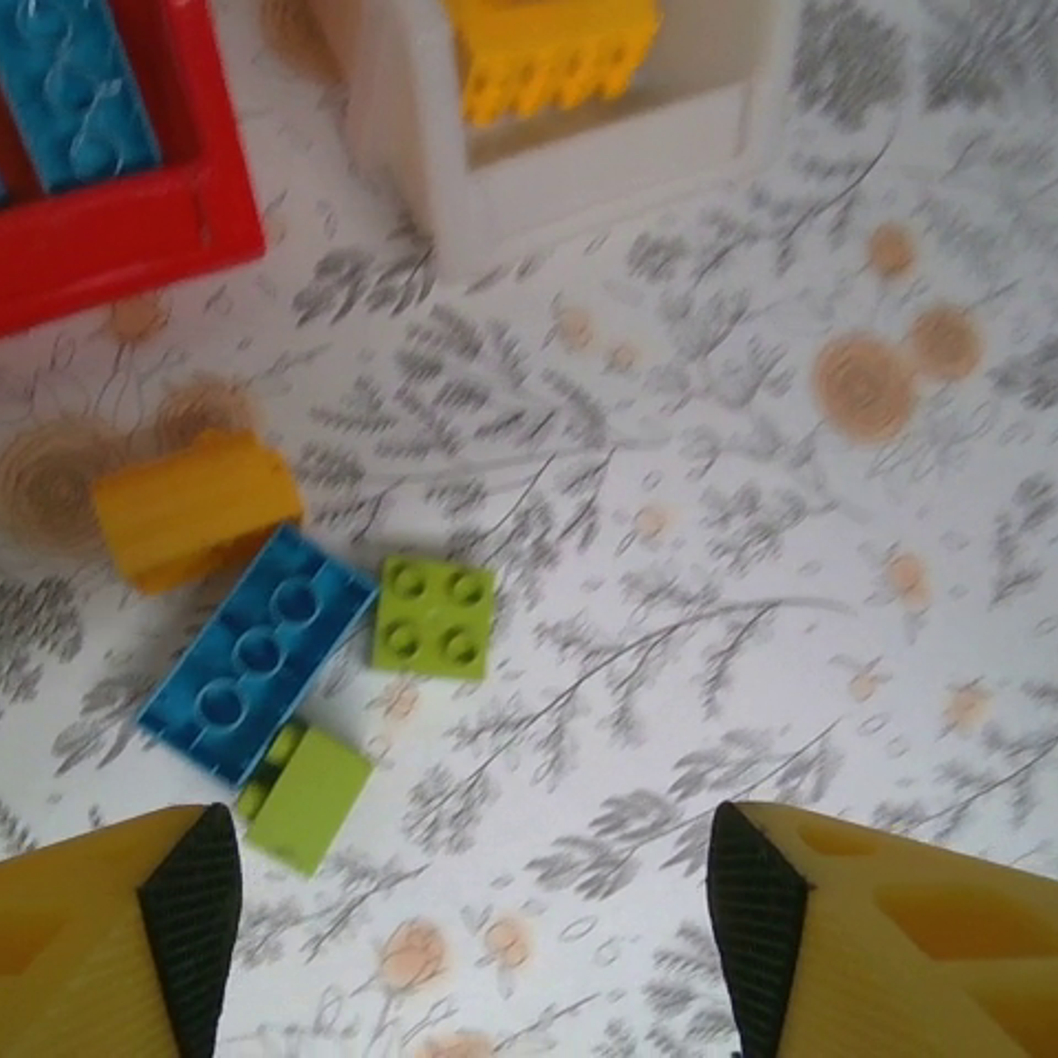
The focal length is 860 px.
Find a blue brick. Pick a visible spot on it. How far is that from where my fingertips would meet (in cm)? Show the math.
Where the fingertips would meet: pixel (473, 844), depth ≈ 9.4 cm
Blue brick: pixel (245, 673), depth ≈ 21.9 cm
Forward = object depth - fingertip depth = 21.9 - 9.4 = 12.5 cm
Right of the fingertips ≈ -5.6 cm
Down from the fingertips ≈ 0.2 cm
Total distance = √(forward² + right² + down²) = √(12.5² + (-5.6)² + 0.2²) = 13.7 cm
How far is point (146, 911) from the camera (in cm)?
7.0
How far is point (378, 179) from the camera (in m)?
0.27
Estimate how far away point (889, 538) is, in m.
0.29
